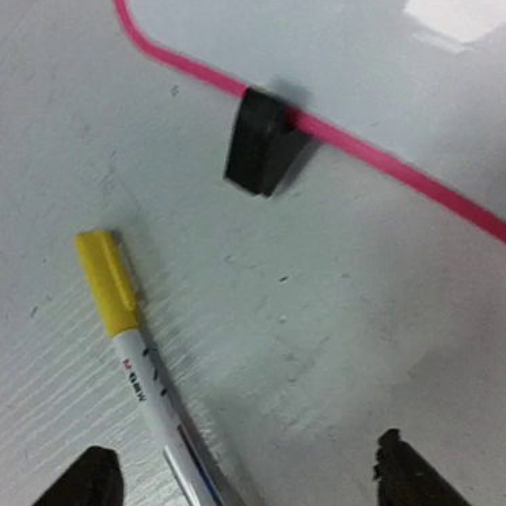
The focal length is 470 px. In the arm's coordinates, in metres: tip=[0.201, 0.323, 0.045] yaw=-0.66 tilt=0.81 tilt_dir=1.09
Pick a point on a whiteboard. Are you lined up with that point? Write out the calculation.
Whiteboard: at (494, 57)
Going straight down, the gripper lands at: (282, 443)
Gap right in the picture ≈ 0.062 m
Gap up in the picture ≈ 0.088 m
Picture right, in the arm's axes = (cos(yaw), sin(yaw)) = (cos(-0.66), sin(-0.66)) = (0.790, -0.613)
Picture up, in the arm's axes = (-sin(yaw), cos(yaw)) = (0.613, 0.790)
Move = gap right × picture right + gap up × picture up = 0.062 × (0.790, -0.613) + 0.088 × (0.613, 0.790) = (0.103, 0.032) m
Target = tip + move = (0.201, 0.323) + (0.103, 0.032) = (0.304, 0.355) m
Length of the move = √(0.103² + 0.032²) = 0.108 m
Lined up (within 0.02 m)? 0.108 ≥ 0.02, so no
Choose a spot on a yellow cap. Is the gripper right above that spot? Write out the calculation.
Yellow cap: at (99, 258)
Going straight down, the gripper lands at: (282, 443)
Gap right in the picture ≈ -0.063 m
Gap up in the picture ≈ 0.062 m
Picture right, in the arm's axes = (cos(yaw), sin(yaw)) = (cos(-0.66), sin(-0.66)) = (0.790, -0.613)
Picture up, in the arm's axes = (-sin(yaw), cos(yaw)) = (0.613, 0.790)
Move = gap right × picture right + gap up × picture up = -0.063 × (0.790, -0.613) + 0.062 × (0.613, 0.790) = (-0.012, 0.088) m
Target = tip + move = (0.201, 0.323) + (-0.012, 0.088) = (0.189, 0.411) m
Length of the move = √((-0.012)² + 0.088²) = 0.089 m
Lined up (within 0.02 m)? 0.089 ≥ 0.02, so no
